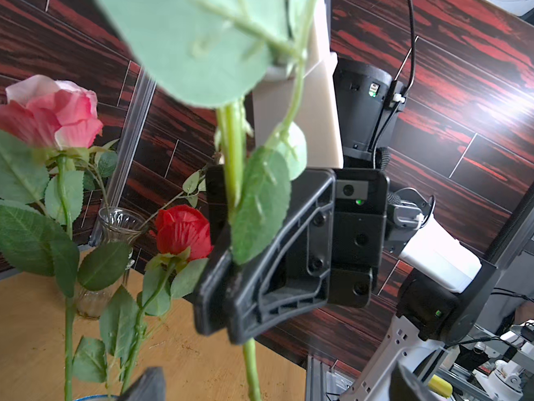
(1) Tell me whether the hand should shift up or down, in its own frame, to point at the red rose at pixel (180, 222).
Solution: down
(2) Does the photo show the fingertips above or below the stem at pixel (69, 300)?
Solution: below
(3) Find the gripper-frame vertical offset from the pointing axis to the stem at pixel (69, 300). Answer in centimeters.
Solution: down 6.6
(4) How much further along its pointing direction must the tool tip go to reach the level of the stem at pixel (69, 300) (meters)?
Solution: 0.111
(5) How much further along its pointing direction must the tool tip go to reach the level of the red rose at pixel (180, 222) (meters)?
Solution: 0.199
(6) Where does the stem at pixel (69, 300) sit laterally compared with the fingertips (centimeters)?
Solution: left 16.5
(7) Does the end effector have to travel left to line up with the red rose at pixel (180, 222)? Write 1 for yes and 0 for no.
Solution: 1
